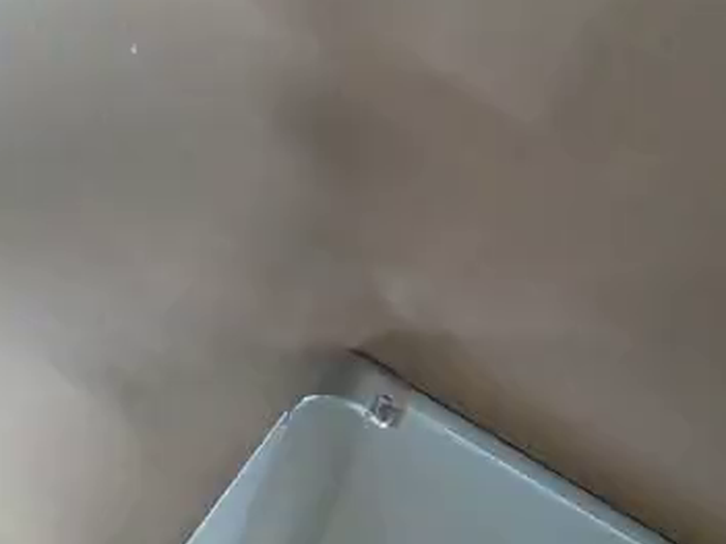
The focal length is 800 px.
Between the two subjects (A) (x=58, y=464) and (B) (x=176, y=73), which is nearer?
(B) (x=176, y=73)

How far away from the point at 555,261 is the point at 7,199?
0.15 m

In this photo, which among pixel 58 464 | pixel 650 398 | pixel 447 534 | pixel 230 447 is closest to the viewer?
pixel 447 534

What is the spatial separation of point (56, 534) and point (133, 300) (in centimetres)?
14.7

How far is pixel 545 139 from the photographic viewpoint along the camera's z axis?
0.17 metres

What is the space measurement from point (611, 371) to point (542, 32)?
8.6 centimetres

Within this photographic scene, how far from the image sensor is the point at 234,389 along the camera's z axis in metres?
0.24

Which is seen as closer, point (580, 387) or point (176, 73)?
point (176, 73)

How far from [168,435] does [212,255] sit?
0.08 metres

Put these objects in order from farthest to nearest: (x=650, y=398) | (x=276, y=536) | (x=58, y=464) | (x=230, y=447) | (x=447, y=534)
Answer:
(x=58, y=464)
(x=230, y=447)
(x=650, y=398)
(x=447, y=534)
(x=276, y=536)

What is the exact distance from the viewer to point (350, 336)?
0.713 ft

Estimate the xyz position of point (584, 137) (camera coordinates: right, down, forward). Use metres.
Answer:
(0.045, -0.027, 0.171)

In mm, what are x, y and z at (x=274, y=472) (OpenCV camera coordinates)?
(-20, 45, 177)

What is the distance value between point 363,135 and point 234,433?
115mm

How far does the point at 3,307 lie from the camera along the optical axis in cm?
24.9

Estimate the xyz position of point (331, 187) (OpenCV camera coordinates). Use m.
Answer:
(-0.008, -0.020, 0.193)

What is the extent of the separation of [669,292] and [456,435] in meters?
0.06

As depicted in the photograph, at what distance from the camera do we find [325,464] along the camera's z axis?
0.583 feet

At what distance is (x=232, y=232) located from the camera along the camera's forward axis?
0.21 m

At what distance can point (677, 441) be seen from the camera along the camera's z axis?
0.21m

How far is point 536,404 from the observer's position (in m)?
0.21

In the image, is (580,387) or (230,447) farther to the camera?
(230,447)

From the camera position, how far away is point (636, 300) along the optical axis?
189 millimetres
